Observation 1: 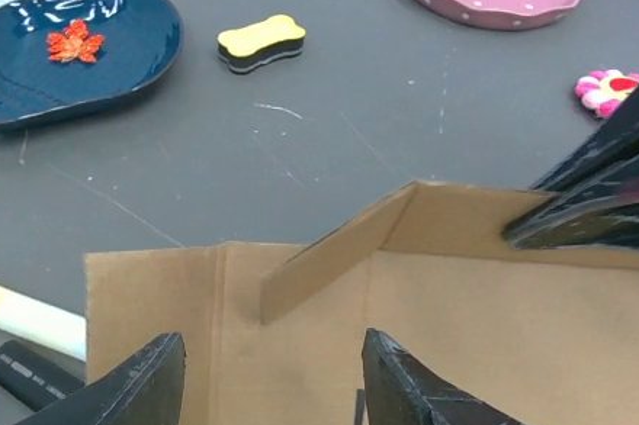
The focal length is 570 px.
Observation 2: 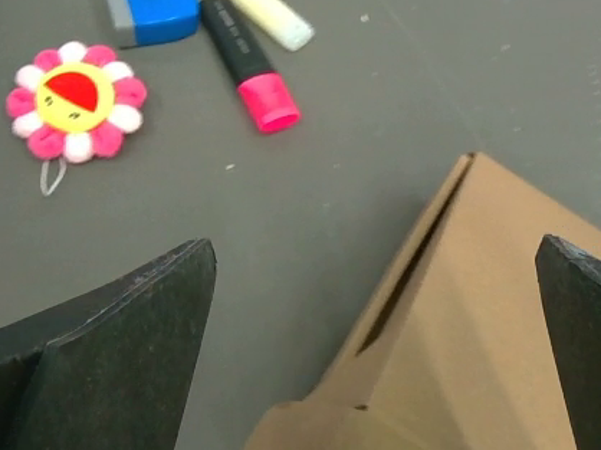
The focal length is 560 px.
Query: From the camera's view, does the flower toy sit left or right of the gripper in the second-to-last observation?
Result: right
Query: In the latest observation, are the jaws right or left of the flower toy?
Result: right
